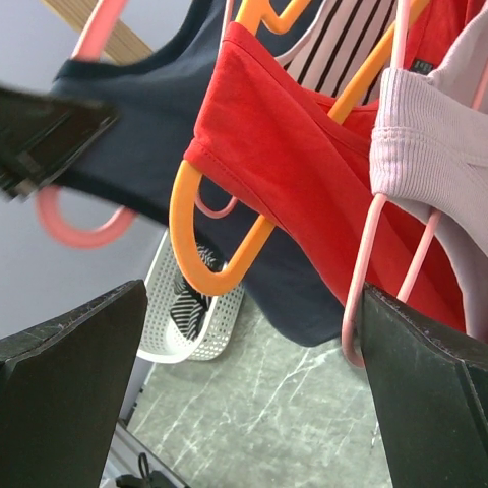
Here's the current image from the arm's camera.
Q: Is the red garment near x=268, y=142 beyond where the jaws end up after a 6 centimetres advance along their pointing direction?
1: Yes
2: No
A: 1
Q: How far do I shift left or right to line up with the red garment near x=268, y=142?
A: right by 0.8 centimetres
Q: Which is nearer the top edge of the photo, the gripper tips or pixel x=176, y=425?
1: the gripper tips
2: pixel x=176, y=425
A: 1
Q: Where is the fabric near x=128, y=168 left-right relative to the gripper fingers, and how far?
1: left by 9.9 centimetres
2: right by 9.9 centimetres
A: 1
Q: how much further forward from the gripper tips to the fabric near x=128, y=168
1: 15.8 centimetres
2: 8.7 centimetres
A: 1
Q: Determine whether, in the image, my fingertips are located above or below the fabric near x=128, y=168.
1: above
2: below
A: 2
